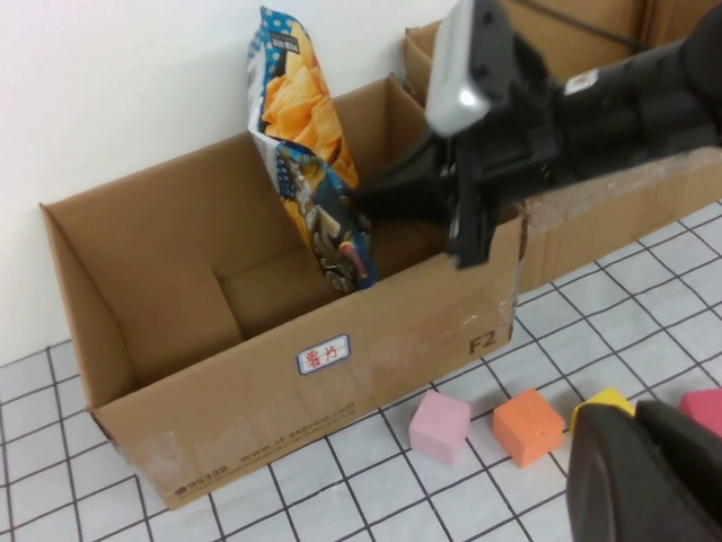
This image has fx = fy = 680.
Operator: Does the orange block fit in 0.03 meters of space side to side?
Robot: no
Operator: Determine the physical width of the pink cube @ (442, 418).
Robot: 0.040 meters
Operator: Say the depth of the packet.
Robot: 0.486 meters
